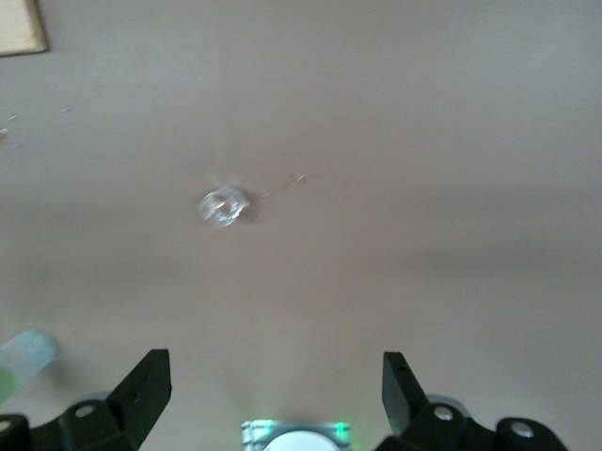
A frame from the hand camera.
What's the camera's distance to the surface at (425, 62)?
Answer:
471 mm
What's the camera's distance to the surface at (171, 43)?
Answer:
480 mm
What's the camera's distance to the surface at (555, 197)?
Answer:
515 mm
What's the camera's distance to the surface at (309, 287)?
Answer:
578 mm
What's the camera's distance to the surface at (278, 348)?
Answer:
616 mm
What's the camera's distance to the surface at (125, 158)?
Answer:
531 mm
